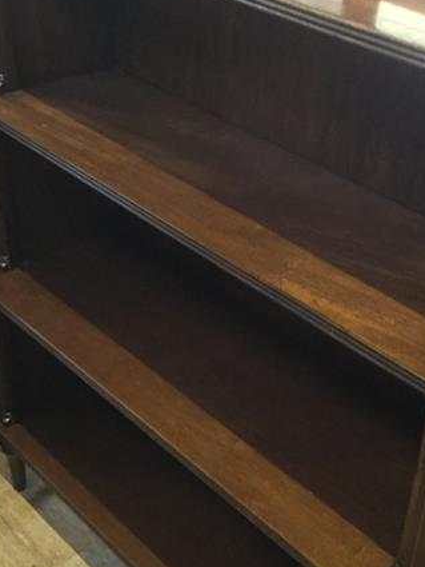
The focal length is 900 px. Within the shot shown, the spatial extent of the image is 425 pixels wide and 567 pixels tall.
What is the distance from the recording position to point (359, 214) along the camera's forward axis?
1101 mm

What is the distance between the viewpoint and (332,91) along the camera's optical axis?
1.15 meters

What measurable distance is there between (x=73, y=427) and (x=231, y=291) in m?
0.41

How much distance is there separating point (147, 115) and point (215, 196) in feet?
0.94

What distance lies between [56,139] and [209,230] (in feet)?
1.07

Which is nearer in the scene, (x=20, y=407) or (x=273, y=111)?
(x=273, y=111)

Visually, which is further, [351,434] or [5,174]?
[5,174]

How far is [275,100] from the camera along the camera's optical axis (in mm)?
1243

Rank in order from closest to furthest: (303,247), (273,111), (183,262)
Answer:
(303,247) < (273,111) < (183,262)

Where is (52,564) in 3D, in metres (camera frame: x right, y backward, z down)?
(-0.28, -1.57, 0.49)

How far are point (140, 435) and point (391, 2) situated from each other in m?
0.93

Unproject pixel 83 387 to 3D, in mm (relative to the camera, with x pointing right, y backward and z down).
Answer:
(-241, -1691, 195)

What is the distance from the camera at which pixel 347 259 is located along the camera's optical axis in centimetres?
101

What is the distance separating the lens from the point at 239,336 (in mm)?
1370

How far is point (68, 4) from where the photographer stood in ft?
4.68

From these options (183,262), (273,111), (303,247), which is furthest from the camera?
(183,262)

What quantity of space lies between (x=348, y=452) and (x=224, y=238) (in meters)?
0.34

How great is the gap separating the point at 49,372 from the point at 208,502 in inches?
15.8

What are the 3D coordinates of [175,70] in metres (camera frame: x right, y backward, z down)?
(-0.06, -1.41, -0.32)

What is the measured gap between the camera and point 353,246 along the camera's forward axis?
1.04m

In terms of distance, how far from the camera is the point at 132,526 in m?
1.41

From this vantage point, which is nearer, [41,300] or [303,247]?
[303,247]

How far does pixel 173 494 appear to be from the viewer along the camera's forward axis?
1459 millimetres
